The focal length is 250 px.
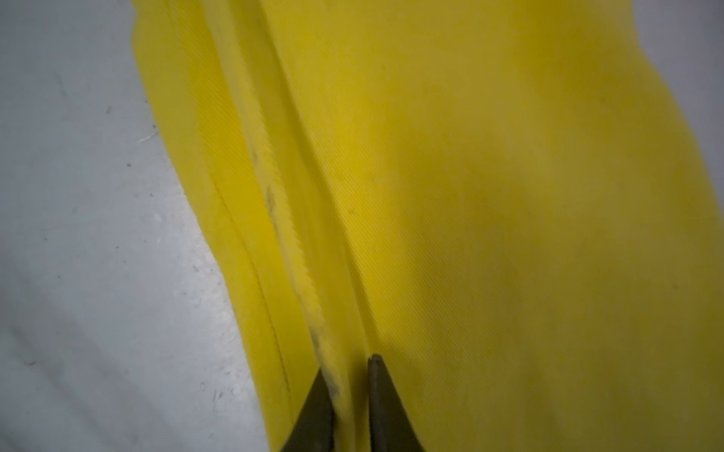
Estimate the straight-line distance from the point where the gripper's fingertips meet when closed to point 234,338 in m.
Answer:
0.05

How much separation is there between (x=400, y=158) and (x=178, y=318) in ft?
0.35

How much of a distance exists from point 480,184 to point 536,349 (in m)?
0.07

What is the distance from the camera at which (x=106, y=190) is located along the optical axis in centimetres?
9.7

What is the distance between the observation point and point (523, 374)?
0.351ft

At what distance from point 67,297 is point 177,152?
0.07m

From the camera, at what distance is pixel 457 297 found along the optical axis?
0.10 m

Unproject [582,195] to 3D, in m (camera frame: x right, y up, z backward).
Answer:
(0.105, 0.012, -0.114)

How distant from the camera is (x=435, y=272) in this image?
0.337ft

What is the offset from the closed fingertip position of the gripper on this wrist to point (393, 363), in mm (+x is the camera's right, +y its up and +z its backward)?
(17, 0, -3)

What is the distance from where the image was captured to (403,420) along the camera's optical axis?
0.210 feet

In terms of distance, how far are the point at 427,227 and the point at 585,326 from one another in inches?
3.31

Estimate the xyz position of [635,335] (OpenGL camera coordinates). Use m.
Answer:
(0.128, -0.047, -0.113)

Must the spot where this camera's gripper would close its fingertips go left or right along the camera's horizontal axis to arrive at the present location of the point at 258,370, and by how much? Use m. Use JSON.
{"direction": "left", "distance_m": 0.035}

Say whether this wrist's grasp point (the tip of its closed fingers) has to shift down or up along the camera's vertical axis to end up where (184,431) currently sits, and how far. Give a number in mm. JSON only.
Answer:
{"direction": "down", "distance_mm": 26}

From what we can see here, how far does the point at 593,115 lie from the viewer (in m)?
0.12

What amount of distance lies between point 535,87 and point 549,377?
0.12 meters

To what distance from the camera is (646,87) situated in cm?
11.9

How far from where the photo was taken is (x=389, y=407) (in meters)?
0.07

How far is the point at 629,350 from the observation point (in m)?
0.11

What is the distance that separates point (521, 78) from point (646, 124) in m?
0.07

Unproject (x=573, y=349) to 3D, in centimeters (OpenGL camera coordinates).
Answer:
(9.8, -5.2, -11.1)
